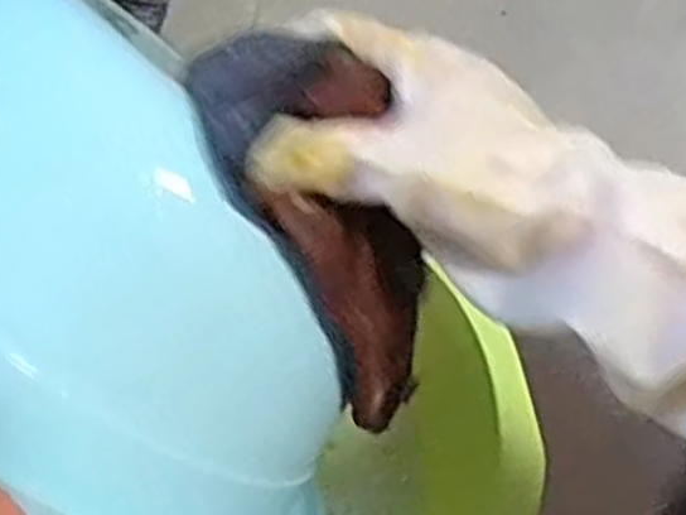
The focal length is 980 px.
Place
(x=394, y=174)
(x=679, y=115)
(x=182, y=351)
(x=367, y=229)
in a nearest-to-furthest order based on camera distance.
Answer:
1. (x=394, y=174)
2. (x=367, y=229)
3. (x=182, y=351)
4. (x=679, y=115)

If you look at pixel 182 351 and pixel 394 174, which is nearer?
pixel 394 174

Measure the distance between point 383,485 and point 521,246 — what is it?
0.400 m

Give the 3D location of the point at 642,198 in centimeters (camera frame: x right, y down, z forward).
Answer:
(10.2, -2.0, 33.4)

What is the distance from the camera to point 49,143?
430 mm

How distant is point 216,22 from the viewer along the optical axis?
913mm

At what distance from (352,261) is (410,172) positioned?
0.055 metres

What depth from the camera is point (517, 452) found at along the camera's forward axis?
59.5cm

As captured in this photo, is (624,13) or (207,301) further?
(624,13)

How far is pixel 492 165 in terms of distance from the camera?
0.340m

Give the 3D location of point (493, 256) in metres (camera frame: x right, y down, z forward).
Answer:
(0.055, 0.000, 0.357)

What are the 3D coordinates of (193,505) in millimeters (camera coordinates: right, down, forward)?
(-64, 106, 418)

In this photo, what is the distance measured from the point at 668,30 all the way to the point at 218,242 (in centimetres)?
53.9

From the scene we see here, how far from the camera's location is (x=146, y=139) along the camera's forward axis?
44.6 centimetres

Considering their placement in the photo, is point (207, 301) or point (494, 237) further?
point (207, 301)

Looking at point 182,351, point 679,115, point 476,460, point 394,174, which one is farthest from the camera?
point 679,115

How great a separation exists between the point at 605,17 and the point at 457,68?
1.616 ft

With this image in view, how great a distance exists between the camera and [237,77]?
358 millimetres

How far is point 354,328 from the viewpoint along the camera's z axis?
1.304ft

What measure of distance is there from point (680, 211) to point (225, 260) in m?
0.211

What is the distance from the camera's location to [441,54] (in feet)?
1.226

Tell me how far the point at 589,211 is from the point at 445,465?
393 millimetres

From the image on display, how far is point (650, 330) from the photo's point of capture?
0.321 metres
